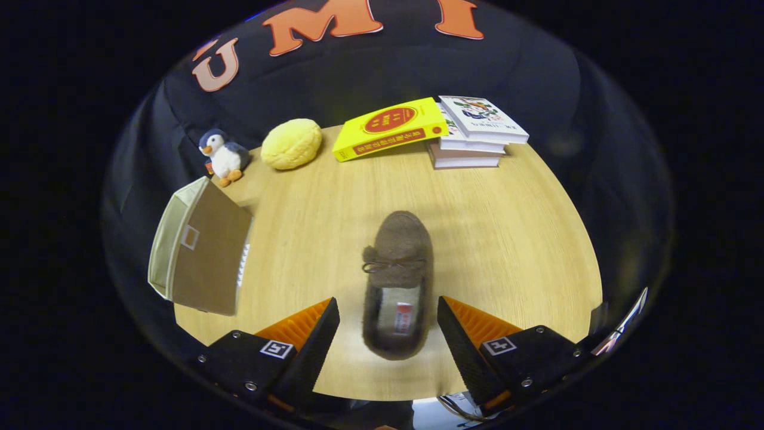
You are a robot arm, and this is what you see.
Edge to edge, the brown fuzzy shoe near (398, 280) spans 3 inches.
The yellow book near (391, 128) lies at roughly 15 inches from the camera.
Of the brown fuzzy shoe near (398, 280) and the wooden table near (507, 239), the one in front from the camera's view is the brown fuzzy shoe.
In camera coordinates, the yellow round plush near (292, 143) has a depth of 15 inches.
